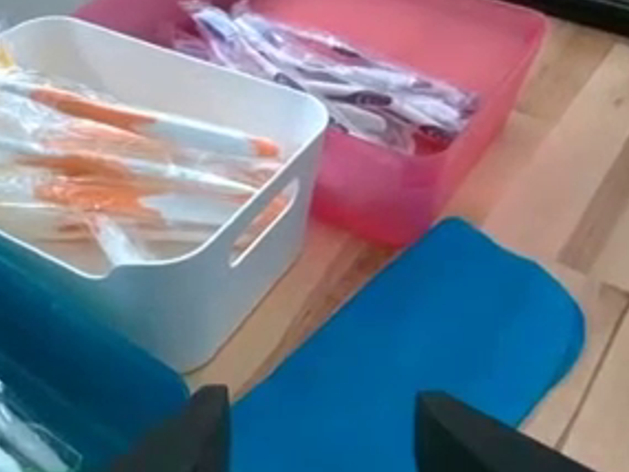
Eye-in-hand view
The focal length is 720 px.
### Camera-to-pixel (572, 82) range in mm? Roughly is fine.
That's 533 mm.

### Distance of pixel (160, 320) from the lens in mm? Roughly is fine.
287 mm.

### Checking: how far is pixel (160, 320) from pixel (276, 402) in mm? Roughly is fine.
Straight line: 66 mm.

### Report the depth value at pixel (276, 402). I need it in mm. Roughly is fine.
Estimated at 313 mm.

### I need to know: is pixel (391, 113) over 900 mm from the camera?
no

